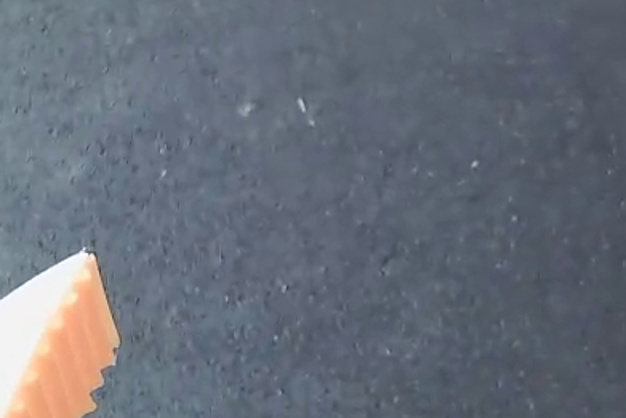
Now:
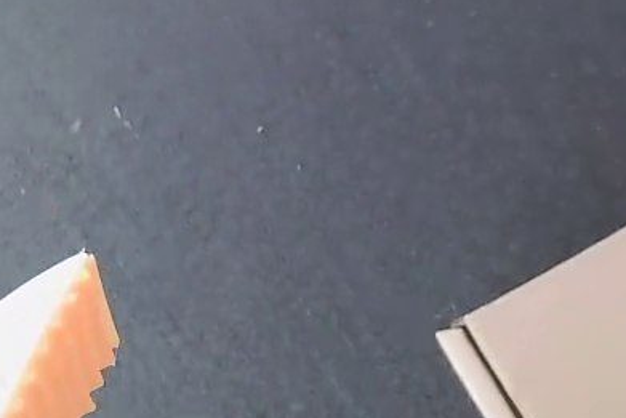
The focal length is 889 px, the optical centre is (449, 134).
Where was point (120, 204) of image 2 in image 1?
[292, 215]
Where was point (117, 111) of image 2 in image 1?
[301, 104]
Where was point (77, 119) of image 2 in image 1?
[248, 102]
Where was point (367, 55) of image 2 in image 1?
[605, 108]
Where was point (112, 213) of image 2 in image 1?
[279, 224]
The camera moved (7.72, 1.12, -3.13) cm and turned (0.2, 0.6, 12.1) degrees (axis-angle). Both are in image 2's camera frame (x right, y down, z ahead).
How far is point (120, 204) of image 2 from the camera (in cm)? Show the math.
In image 1: (292, 215)
Lens distortion: too large to triangulate
Depth ≈ 31.6 cm
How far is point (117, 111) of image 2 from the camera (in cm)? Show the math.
In image 1: (301, 104)
Lens distortion: too large to triangulate
Depth ≈ 33.0 cm
